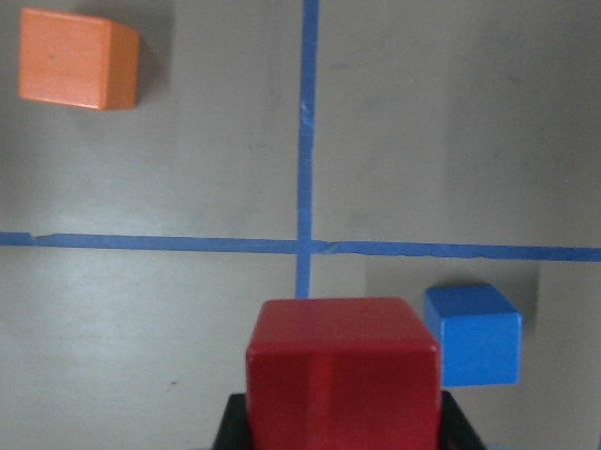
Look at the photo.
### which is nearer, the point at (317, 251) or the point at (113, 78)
the point at (113, 78)

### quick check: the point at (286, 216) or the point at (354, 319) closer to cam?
the point at (354, 319)

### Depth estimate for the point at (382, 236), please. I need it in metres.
about 0.34 meters

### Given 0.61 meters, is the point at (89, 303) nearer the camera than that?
yep

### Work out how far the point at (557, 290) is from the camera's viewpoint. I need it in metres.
about 0.35 meters

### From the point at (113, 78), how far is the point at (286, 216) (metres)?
about 0.14 meters

